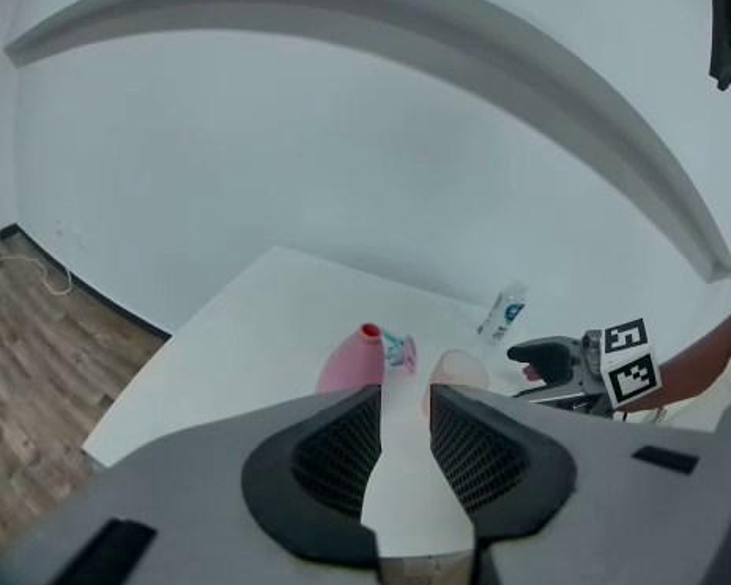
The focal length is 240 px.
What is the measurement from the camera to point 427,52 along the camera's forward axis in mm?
418

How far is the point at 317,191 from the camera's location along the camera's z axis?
0.639 meters

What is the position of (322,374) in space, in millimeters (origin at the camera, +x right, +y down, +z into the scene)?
(-55, 102, 292)

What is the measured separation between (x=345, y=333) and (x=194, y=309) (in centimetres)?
84.9

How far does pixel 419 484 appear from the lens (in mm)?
252

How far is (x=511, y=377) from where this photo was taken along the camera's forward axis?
45.6 centimetres

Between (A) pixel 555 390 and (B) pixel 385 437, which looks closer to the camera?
(A) pixel 555 390

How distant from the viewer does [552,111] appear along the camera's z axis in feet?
1.381

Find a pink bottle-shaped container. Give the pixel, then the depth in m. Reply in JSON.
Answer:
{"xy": [355, 360], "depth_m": 0.256}

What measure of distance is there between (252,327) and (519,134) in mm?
777

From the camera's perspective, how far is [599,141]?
1.375 feet

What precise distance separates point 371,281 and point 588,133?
79.9 centimetres

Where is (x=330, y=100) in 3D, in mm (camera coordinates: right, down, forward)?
(-111, -497, 515)

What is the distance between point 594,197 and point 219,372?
1.026 meters

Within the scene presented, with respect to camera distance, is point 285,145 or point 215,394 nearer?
point 215,394

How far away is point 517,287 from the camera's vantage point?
0.485m

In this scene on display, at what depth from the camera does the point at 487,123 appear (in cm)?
48.1

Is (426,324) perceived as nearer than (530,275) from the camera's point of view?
Yes
